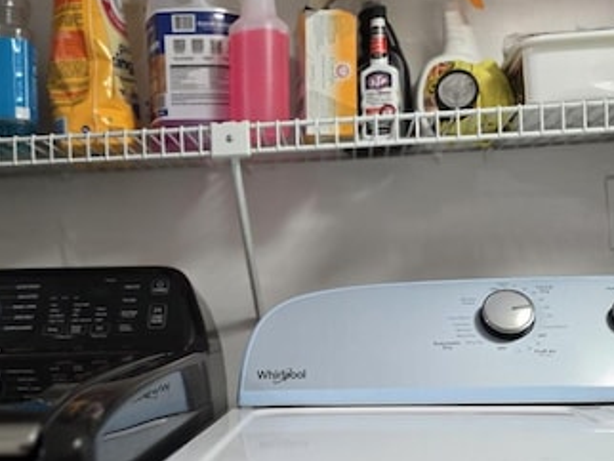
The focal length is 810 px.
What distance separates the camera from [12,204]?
1405 mm

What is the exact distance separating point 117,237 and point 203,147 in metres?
0.34

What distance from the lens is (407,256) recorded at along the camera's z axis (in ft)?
4.44

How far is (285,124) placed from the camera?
1090mm

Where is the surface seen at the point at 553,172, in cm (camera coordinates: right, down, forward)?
(40, -9, 136)

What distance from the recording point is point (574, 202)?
4.44 feet

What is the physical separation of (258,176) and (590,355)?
62cm

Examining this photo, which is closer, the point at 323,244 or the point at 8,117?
the point at 8,117

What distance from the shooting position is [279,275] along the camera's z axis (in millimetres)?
1363

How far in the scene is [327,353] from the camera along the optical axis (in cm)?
106

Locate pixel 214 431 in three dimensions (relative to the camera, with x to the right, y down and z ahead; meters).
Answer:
(-0.10, 0.22, 0.87)

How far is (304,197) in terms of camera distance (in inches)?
54.2

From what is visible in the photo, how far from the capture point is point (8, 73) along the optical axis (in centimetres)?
115

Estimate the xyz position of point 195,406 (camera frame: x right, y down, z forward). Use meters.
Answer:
(-0.14, 0.22, 0.98)

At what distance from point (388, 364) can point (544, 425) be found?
233mm

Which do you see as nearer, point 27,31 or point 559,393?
point 559,393

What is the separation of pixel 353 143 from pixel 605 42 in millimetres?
344

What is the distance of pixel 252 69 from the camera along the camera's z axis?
111cm

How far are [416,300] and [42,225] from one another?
687 mm

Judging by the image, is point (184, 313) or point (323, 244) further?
point (323, 244)

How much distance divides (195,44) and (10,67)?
262 millimetres
